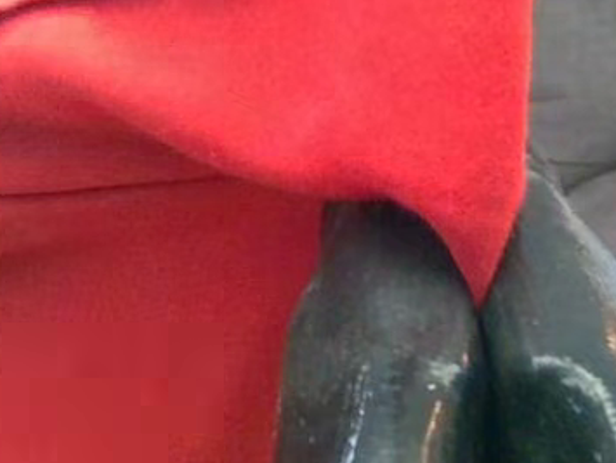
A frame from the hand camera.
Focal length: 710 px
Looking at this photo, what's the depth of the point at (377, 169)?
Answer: 6.3 cm.
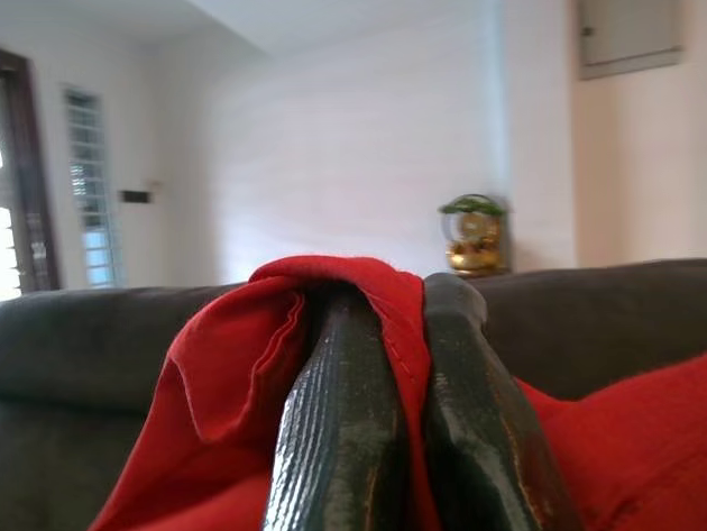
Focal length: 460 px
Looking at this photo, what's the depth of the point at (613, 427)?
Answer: 6.5 cm.
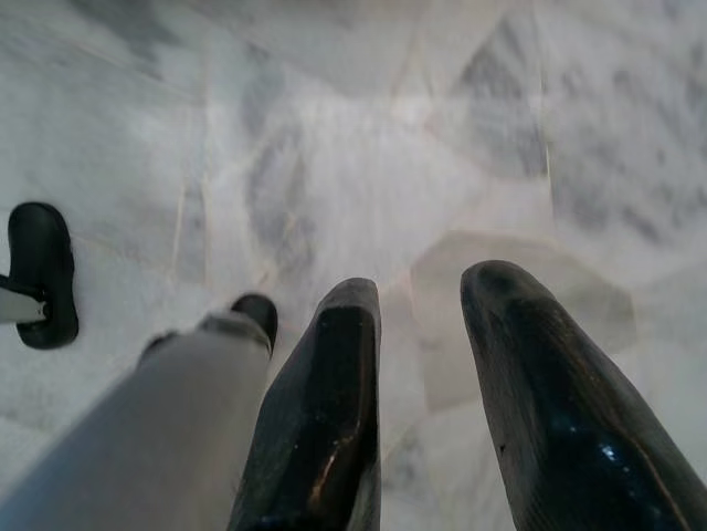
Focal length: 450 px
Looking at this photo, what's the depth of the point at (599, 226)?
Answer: 67.1 cm.
